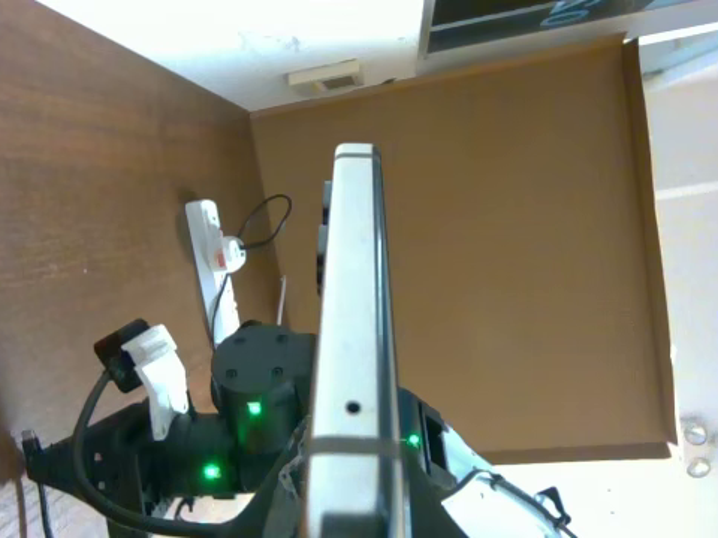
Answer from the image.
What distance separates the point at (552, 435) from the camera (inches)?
41.4 in
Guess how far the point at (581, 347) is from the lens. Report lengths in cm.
101.8 cm
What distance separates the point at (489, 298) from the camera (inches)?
40.9 in
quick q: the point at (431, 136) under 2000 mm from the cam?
yep
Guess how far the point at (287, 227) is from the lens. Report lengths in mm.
1099 mm
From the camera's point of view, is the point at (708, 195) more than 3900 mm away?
nope
